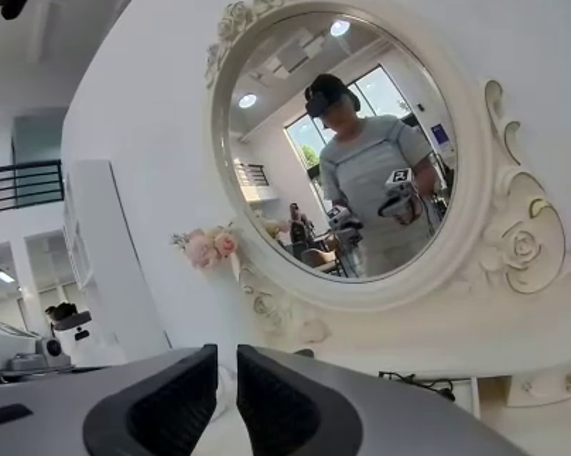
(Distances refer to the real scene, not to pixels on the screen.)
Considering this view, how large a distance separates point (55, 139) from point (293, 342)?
193.93 inches

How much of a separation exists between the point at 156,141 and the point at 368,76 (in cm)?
71.1

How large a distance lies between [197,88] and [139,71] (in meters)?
0.491

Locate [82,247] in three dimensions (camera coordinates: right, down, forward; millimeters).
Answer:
(-1075, 97, 808)

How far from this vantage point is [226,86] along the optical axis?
1.560 ft

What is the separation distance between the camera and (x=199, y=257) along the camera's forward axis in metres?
0.425

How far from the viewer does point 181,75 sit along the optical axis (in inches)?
21.39

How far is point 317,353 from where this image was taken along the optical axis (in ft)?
1.301

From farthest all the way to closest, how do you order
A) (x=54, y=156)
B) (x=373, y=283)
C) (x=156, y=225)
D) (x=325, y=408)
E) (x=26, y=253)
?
(x=54, y=156) > (x=26, y=253) > (x=156, y=225) > (x=373, y=283) > (x=325, y=408)

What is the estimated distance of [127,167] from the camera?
0.842 m

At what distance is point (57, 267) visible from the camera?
2.041 m

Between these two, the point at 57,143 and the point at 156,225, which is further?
the point at 57,143

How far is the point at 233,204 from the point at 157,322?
2.938 ft

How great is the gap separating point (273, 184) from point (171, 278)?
0.613 meters

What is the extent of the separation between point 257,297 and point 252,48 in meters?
0.607

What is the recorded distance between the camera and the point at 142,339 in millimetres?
836

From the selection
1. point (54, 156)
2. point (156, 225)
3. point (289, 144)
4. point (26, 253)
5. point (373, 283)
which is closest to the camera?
point (373, 283)

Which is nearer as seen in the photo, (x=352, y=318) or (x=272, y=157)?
(x=352, y=318)

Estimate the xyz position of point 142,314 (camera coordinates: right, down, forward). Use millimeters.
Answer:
(-723, 456, 881)

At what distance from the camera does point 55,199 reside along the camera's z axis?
2.096 m

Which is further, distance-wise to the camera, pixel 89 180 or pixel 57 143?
pixel 57 143

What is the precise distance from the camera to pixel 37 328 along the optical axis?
4.487 feet

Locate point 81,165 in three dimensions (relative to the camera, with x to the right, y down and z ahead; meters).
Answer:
(-1.120, -0.388, 0.829)
